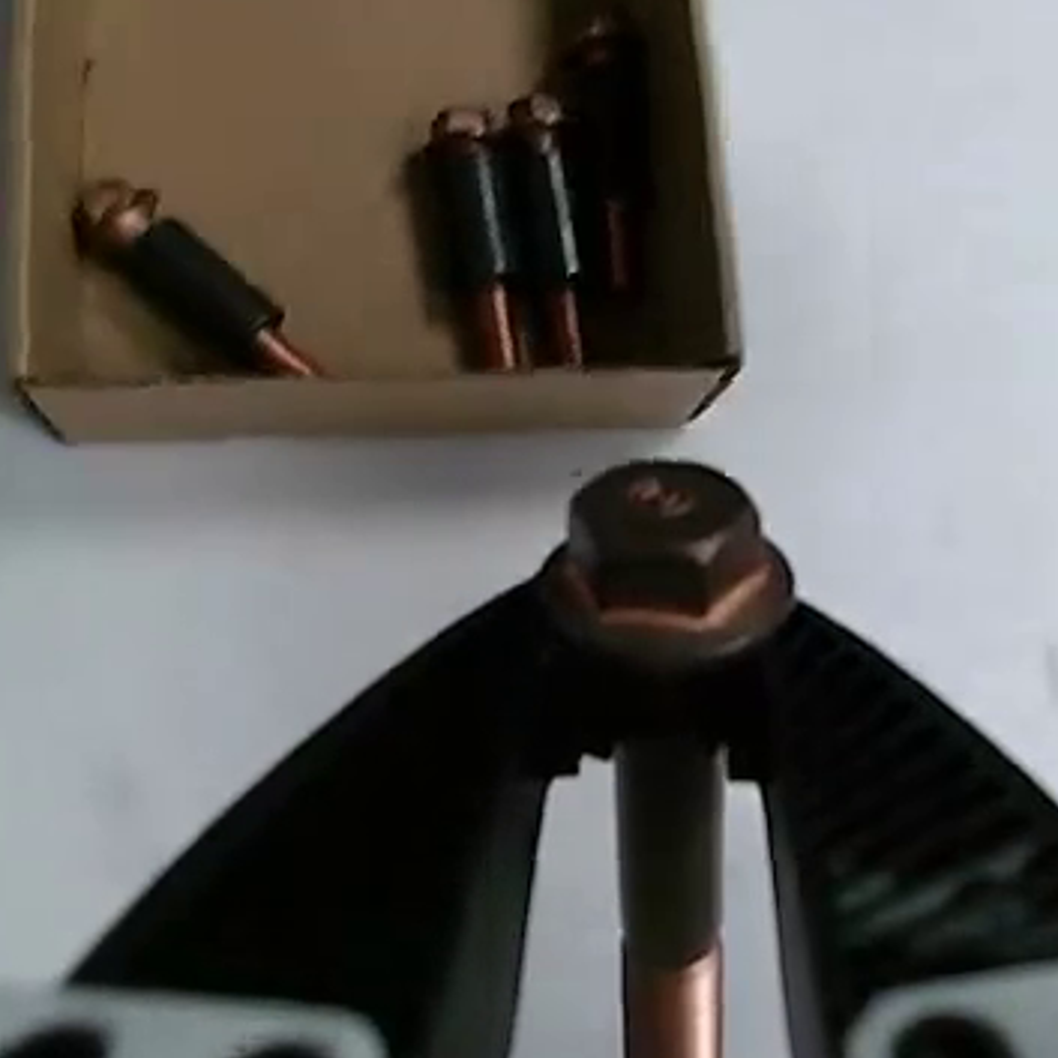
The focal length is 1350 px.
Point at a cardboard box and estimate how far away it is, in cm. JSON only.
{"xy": [681, 55], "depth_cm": 33.6}
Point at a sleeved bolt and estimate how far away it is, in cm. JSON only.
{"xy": [184, 274], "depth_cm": 31.1}
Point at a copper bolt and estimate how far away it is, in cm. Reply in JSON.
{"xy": [663, 561], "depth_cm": 11.8}
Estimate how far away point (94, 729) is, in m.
0.295
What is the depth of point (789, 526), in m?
0.348
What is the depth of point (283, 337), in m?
0.323
